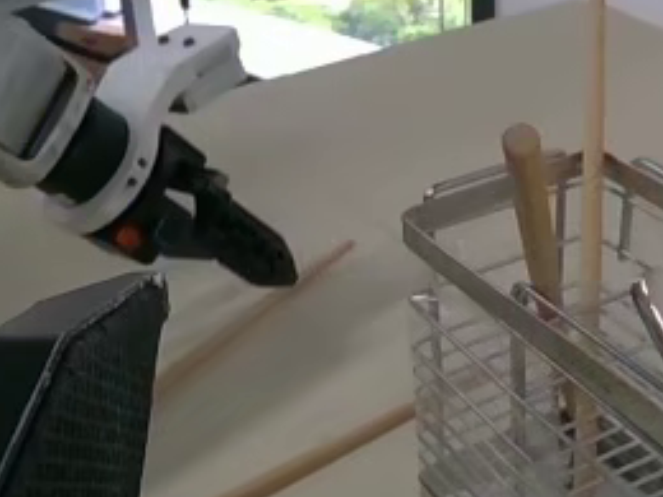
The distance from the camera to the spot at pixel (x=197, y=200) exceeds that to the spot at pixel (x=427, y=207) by 13.9 cm.
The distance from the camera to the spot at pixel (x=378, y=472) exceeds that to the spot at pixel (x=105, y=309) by 33.7 cm.
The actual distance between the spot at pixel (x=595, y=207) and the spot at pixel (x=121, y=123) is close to 21.4 cm.
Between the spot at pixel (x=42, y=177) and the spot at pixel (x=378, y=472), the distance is 18.5 cm.
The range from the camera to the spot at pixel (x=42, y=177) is 40.6 cm.
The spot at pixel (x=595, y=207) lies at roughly 30.6 cm from the camera.
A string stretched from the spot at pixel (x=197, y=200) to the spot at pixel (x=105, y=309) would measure 38.2 cm.
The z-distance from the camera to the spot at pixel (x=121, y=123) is 42.9 cm.
